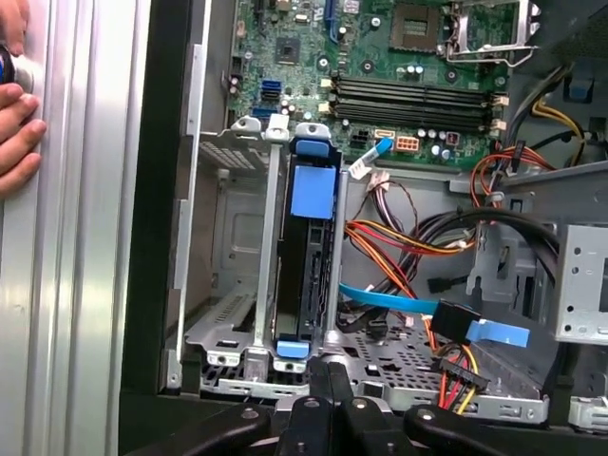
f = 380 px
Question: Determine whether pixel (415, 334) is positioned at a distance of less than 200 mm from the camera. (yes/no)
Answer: no

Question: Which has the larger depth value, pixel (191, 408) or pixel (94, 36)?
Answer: pixel (94, 36)

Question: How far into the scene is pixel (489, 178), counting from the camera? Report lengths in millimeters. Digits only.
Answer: 340

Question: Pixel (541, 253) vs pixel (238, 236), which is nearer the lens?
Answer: pixel (541, 253)

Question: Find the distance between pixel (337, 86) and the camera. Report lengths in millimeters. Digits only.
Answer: 326

